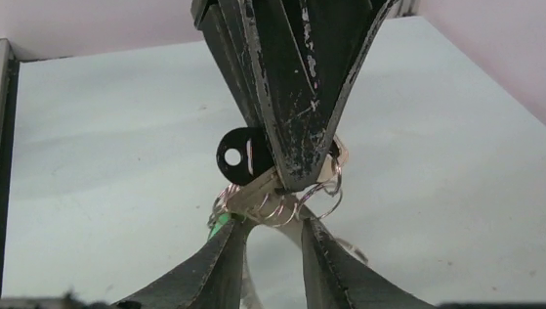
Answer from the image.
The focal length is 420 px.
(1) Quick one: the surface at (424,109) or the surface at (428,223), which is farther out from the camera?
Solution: the surface at (424,109)
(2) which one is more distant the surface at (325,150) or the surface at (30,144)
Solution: the surface at (30,144)
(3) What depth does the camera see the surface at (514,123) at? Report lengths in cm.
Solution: 61 cm
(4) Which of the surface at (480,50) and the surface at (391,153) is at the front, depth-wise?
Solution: the surface at (391,153)
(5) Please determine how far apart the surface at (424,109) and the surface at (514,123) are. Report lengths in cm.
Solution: 13 cm
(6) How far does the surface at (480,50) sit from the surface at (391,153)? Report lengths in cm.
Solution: 31 cm
